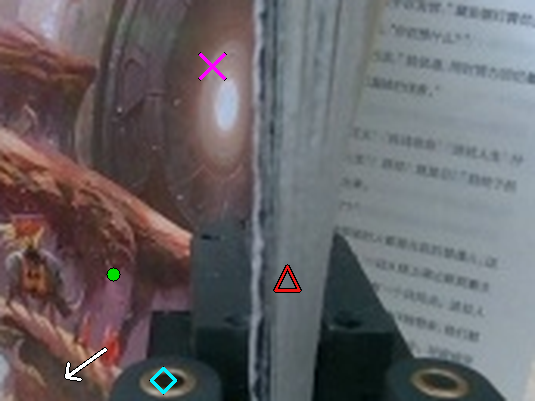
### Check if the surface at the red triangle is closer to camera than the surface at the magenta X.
yes

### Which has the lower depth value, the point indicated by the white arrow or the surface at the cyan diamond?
Pretty sure it's the surface at the cyan diamond.

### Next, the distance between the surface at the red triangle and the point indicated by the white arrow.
13.4 centimetres or so.

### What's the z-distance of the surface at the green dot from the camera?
It's roughly 16.9 centimetres from the lens.

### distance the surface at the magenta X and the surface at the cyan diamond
Roughly 7.9 centimetres.

